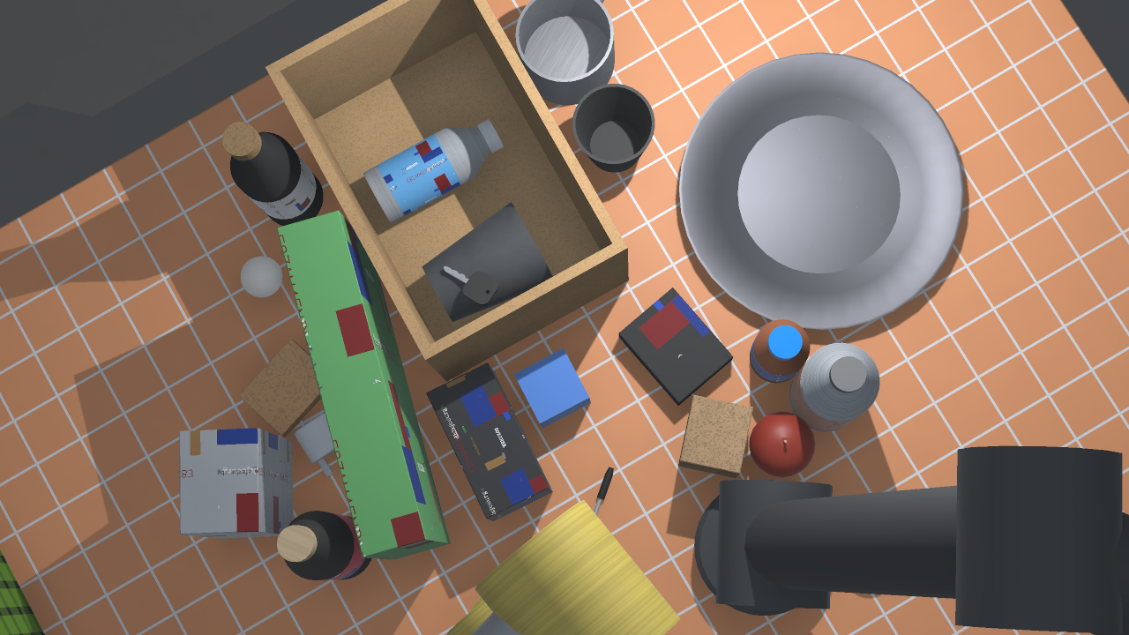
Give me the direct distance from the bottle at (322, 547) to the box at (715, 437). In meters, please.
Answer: 0.37 m
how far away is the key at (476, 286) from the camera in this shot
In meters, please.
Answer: 1.60 m
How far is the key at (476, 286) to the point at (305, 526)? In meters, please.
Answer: 0.29 m
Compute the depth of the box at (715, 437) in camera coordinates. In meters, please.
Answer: 1.58 m
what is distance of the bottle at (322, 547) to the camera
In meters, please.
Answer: 1.47 m
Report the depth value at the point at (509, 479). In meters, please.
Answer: 1.58 m
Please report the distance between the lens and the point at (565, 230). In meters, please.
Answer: 1.69 m
